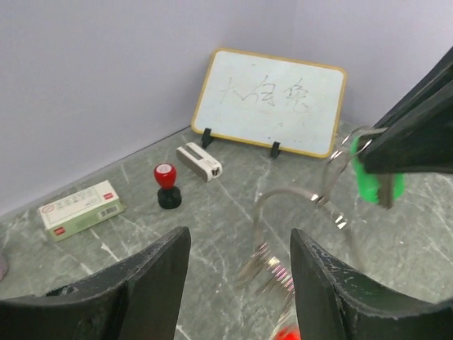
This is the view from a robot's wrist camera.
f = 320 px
<question>Depth comparison between the green-and-white box and the whiteboard: which is farther? Tell me briefly.</question>
<answer>the whiteboard</answer>
<question>Can I get the width of the green-and-white box? Tell me briefly.</question>
<answer>Approximately 5.7 centimeters.</answer>
<question>The whiteboard — how long is it? Tell me briefly.</question>
<answer>29.9 centimeters.</answer>
